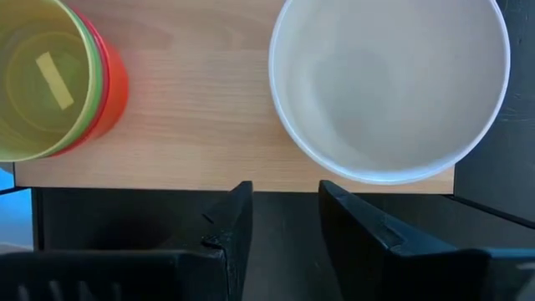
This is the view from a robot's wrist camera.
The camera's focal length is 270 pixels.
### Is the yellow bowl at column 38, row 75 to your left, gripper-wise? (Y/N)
Y.

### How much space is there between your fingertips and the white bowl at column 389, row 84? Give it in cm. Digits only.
17.6

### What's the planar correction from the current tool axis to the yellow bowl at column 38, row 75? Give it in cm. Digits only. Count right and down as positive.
(-19.6, -3.5)

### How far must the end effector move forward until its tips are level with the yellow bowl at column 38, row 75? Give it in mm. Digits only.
129

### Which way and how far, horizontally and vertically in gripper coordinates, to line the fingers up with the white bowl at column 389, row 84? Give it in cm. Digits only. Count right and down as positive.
(9.5, -2.6)

